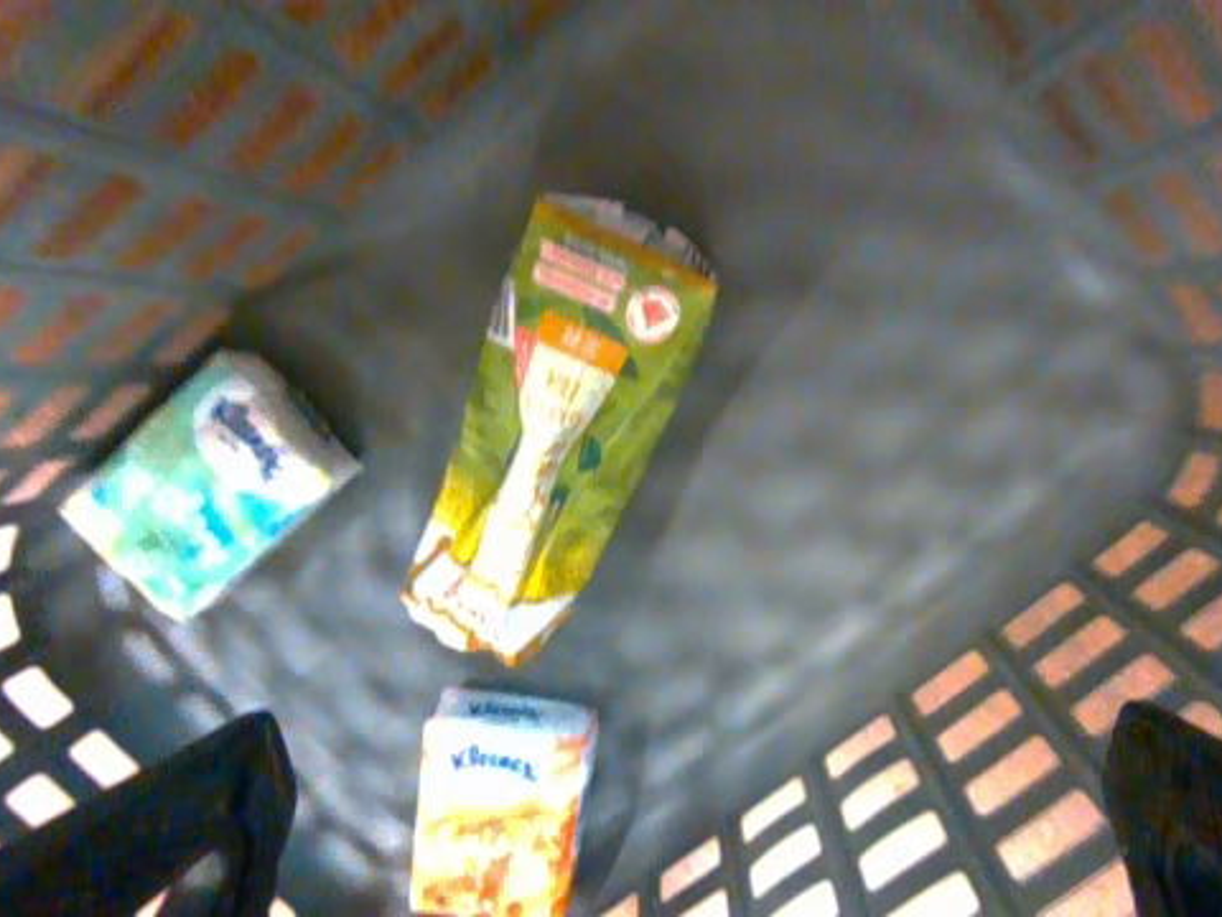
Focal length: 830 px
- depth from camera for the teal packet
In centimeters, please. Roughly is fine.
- approx. 25 centimetres
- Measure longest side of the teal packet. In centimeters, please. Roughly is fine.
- approx. 8 centimetres
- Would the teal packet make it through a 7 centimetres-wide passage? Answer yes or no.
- yes
